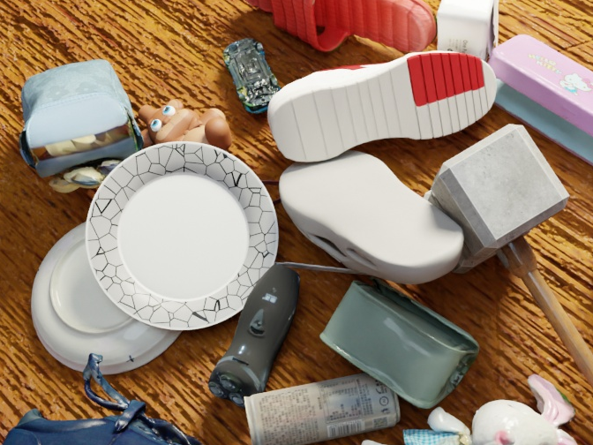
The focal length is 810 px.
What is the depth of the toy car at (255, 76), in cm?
91.9
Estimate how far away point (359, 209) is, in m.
0.73
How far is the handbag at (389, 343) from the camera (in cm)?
73.8
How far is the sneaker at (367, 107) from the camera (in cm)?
85.6
